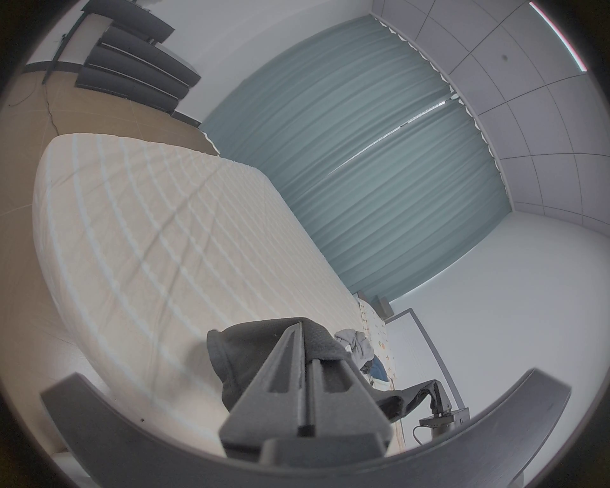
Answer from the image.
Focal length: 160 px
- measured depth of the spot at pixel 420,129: 131 centimeters.
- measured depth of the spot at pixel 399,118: 132 centimeters.
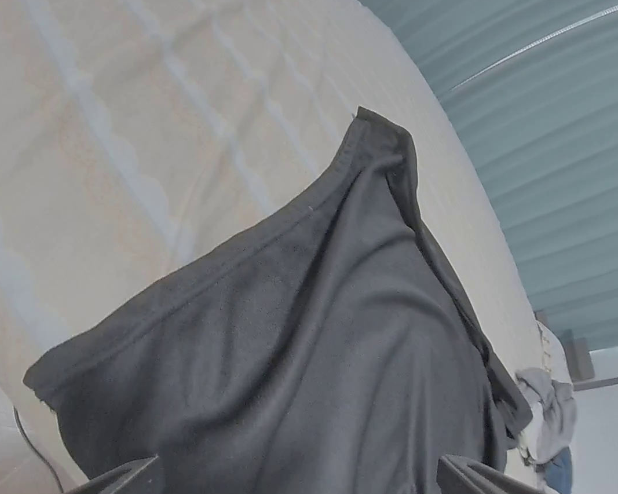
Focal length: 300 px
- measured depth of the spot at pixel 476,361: 37 centimeters.
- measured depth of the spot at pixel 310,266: 19 centimeters.
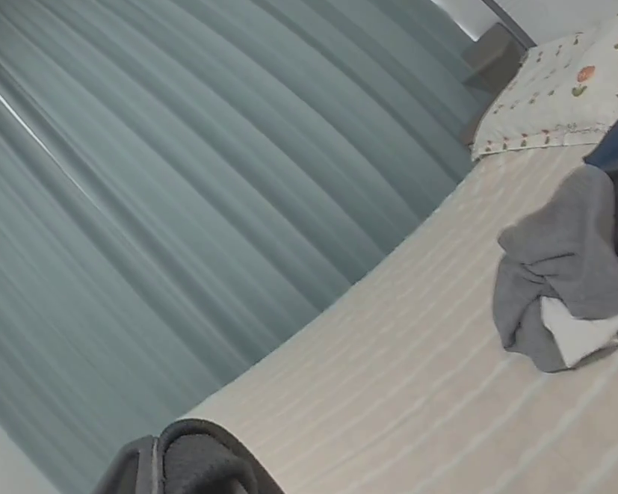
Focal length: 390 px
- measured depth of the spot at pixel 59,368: 176 centimeters.
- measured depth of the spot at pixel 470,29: 152 centimeters.
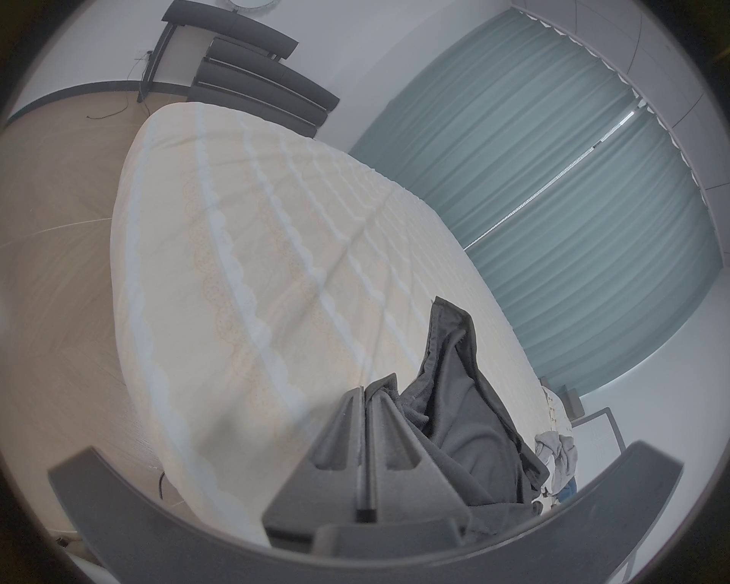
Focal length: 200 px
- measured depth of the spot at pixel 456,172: 139 centimeters.
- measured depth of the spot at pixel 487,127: 114 centimeters.
